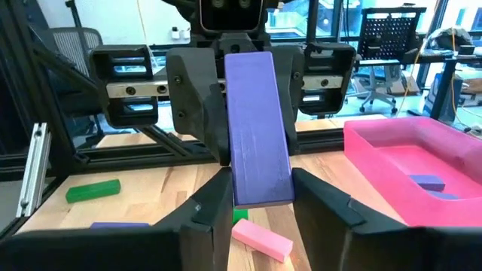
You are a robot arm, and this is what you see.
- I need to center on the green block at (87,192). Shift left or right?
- left
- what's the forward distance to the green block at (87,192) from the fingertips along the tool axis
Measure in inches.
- 9.4 in
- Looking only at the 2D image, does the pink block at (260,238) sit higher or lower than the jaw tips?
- lower
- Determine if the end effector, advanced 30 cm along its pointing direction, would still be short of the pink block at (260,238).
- no
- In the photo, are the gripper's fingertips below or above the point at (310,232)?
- above
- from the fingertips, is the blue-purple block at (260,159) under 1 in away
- yes
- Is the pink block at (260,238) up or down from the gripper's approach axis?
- down
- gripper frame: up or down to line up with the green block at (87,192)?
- down
